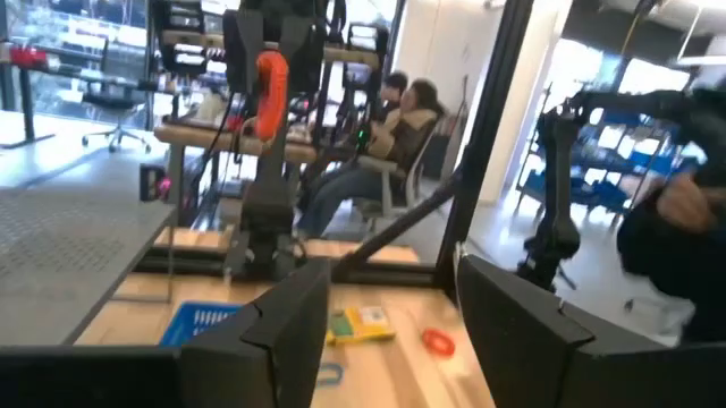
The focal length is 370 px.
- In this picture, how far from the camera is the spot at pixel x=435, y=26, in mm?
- around 4028 mm
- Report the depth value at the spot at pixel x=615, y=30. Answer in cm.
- around 437.7 cm
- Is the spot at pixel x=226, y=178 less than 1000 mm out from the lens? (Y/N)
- N
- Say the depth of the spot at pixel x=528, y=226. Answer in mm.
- around 3919 mm
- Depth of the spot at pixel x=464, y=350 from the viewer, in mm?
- around 580 mm
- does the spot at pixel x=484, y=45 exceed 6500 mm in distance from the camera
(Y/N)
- N
